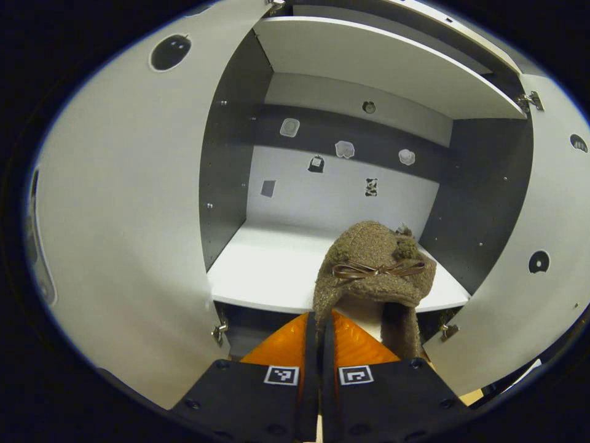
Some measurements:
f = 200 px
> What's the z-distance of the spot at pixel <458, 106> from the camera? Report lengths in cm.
Its depth is about 27.6 cm.
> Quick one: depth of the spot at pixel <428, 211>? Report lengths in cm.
About 51.4 cm.
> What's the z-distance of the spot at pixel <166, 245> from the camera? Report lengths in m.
Its depth is about 0.166 m.
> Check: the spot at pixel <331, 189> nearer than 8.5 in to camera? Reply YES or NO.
NO
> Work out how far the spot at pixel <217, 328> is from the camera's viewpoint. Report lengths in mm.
It's about 290 mm away.
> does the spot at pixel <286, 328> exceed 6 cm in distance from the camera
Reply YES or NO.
YES
